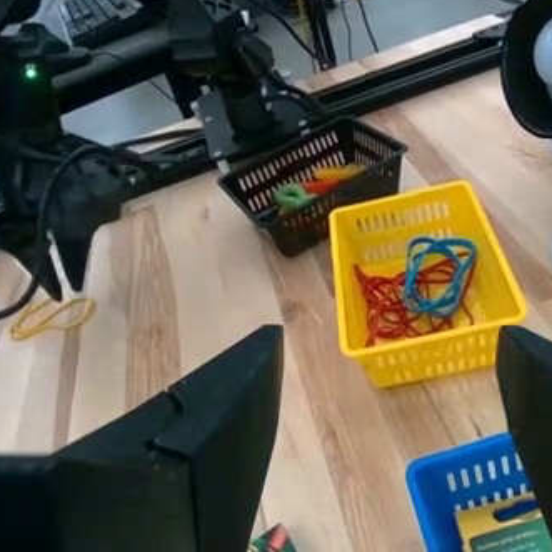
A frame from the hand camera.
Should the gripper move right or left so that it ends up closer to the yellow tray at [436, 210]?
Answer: right
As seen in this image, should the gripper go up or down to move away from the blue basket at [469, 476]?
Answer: up
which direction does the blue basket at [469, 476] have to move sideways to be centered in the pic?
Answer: left
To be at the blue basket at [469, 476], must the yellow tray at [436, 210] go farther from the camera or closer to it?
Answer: closer
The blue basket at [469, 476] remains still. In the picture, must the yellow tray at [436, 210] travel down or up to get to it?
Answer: down
